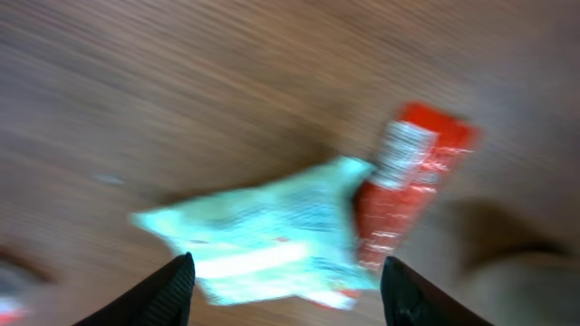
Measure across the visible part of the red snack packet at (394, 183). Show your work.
Real size ≈ 8.2 cm
Endpoints: (358, 233), (446, 114)
Size in pixels = sqrt((446 - 358)^2 + (233 - 114)^2) = 148 px
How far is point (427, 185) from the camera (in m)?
0.16
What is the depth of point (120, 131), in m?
0.15
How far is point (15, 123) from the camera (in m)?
0.16
